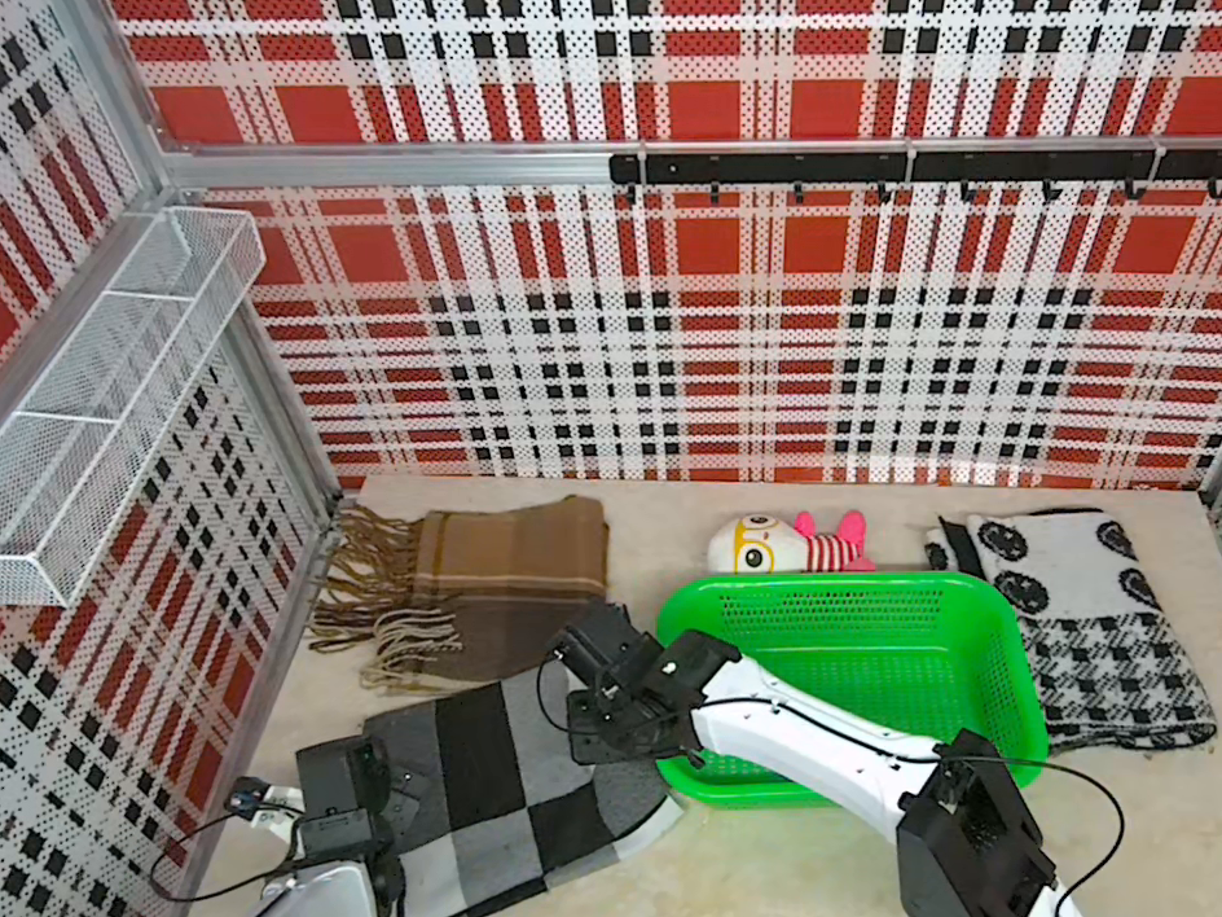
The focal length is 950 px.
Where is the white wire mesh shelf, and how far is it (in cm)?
(5, 532), 68.9 cm
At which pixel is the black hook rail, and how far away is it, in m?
(877, 170), 0.903 m
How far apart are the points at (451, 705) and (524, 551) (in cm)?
21.2
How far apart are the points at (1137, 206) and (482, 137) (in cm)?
66.5
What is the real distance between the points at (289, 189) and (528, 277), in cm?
24.6
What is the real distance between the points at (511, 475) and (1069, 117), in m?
0.779
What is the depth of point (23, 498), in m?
0.710
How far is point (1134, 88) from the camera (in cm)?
88.2
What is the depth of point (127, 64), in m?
0.842
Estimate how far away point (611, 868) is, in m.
0.917
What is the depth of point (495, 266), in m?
1.026
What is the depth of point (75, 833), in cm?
81.1
